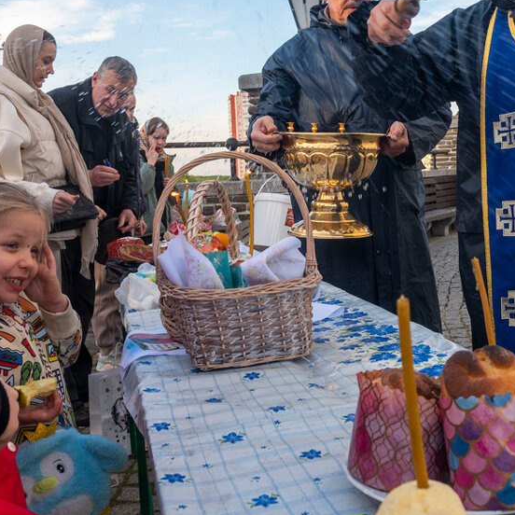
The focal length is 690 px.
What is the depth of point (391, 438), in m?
1.145
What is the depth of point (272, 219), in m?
3.934
